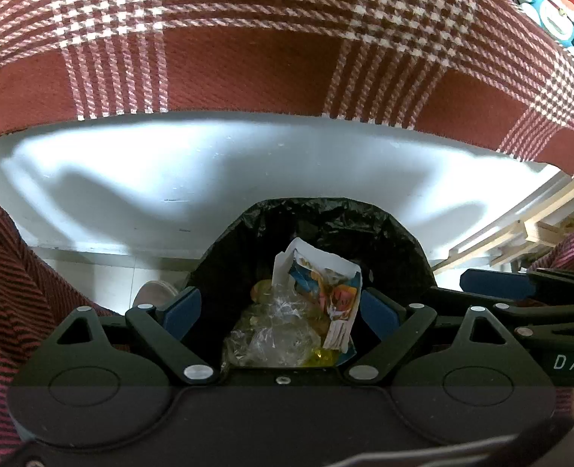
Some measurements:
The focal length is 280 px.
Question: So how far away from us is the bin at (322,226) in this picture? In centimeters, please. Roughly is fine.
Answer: Somewhere near 32 centimeters.

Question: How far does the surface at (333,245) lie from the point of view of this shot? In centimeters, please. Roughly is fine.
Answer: Maybe 35 centimeters.

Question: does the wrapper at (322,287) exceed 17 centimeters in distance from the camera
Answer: yes

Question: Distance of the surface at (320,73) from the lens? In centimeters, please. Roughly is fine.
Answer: Its depth is about 18 centimeters.

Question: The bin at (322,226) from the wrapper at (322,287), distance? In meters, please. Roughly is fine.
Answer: It comes to 0.08 meters.

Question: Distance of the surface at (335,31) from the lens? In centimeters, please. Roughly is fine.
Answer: Roughly 15 centimeters from the viewpoint.

